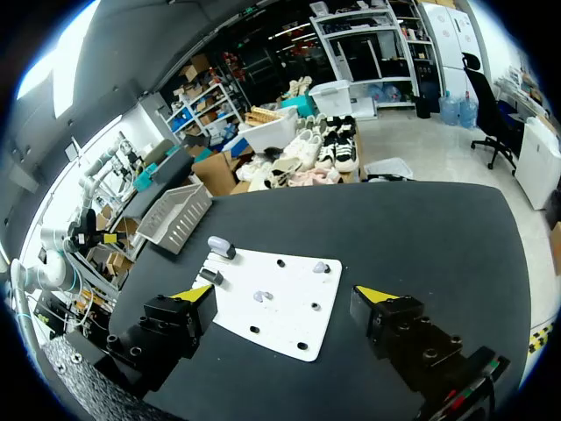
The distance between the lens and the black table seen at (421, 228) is 24.9 centimeters.
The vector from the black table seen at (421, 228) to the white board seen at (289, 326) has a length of 26.2 centimeters.
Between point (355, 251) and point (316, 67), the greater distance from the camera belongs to point (316, 67).
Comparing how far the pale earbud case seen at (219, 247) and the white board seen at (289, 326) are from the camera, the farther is the pale earbud case.
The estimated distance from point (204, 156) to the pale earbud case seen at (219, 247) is 320.1 centimeters.
